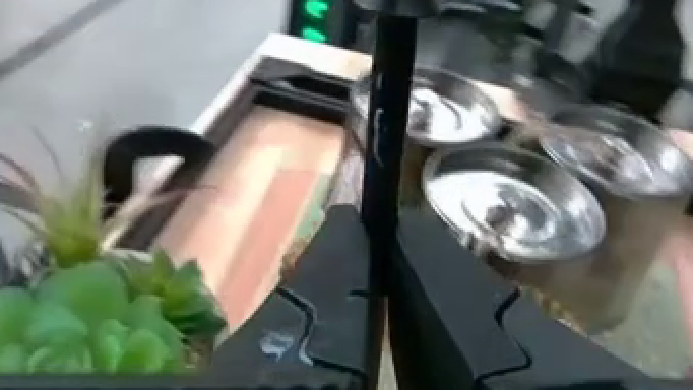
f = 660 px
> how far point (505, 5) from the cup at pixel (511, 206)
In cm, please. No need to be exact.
273
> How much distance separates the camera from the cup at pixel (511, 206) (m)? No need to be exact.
0.28
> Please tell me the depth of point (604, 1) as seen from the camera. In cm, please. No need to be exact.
364
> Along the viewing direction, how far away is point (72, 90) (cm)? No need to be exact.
224
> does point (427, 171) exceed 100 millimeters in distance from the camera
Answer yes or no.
Yes.
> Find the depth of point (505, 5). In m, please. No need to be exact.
2.81
